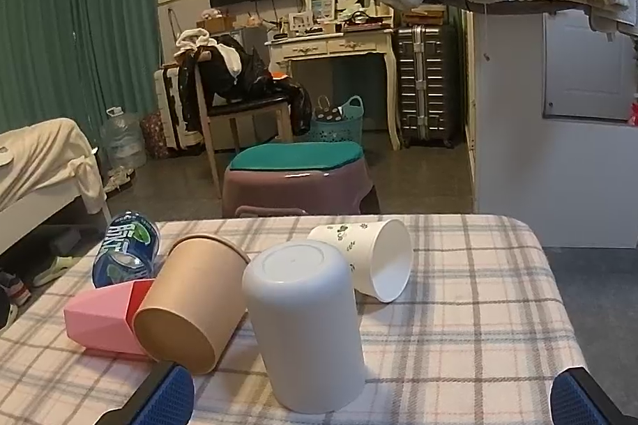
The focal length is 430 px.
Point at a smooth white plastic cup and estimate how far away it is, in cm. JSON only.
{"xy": [298, 291], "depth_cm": 24.0}
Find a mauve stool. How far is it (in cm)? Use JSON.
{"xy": [275, 178], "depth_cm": 87.6}
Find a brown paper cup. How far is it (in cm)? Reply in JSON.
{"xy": [194, 307], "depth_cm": 29.1}
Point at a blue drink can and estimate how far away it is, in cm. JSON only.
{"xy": [128, 250], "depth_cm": 38.4}
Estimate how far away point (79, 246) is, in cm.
168.8
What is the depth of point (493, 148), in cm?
127.9
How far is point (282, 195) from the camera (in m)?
0.876
